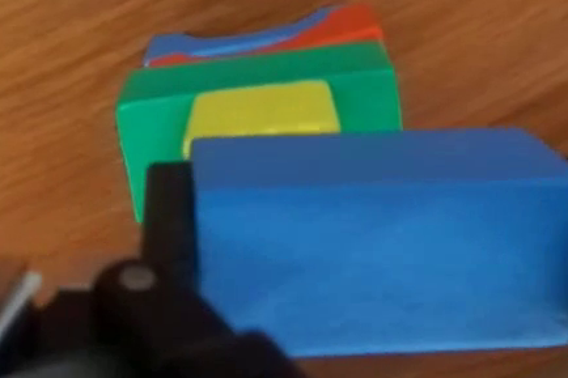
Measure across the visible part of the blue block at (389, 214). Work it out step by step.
Physical span ≈ 3.6 cm
Edge pixels: (387, 133), (395, 352)
Span in pixels = √((395 - 387)² + (352 - 133)²) = 219 px
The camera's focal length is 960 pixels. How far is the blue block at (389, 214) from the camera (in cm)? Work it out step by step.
Distance = focal length · physical span / span in pixels = 960 · 3.6 / 219 = 15.8 cm
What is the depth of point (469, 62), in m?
0.298
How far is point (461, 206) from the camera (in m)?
0.148
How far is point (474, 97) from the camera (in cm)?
30.1
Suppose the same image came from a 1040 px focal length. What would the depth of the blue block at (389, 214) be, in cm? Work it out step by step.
Distance = focal length · physical span / span in pixels = 1040 · 3.6 / 219 = 17.1 cm
